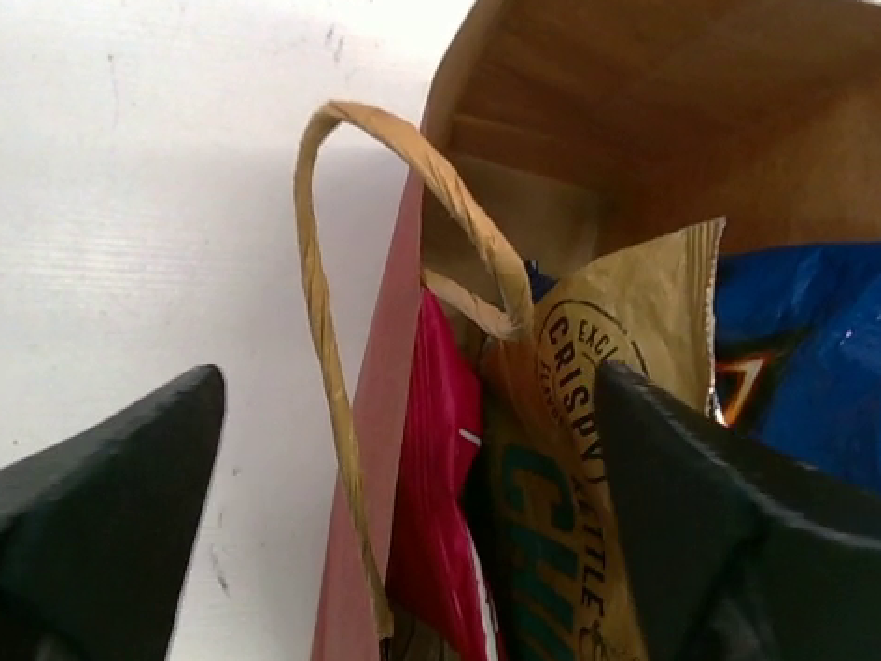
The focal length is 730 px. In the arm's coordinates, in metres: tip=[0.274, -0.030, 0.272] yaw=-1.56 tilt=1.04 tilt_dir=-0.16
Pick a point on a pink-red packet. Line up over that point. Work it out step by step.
Pink-red packet: at (435, 579)
Where the gripper would land: (295, 377)
Offset right in the picture ≈ 0.021 m
Offset up in the picture ≈ -0.056 m
Picture right, in the arm's axes = (cos(yaw), sin(yaw)) = (cos(-1.56), sin(-1.56)) = (0.011, -1.000)
Picture up, in the arm's axes = (-sin(yaw), cos(yaw)) = (1.000, 0.011)
Move = offset right × picture right + offset up × picture up = 0.021 × (0.011, -1.000) + (-0.056) × (1.000, 0.011) = (-0.056, -0.022) m
New position = tip + move = (0.274, -0.030) + (-0.056, -0.022) = (0.218, -0.052) m
Length of the move = √((-0.056)² + (-0.022)²) = 0.060 m
Already lined up (within 0.02 m)? 0.060 ≥ 0.02, so no
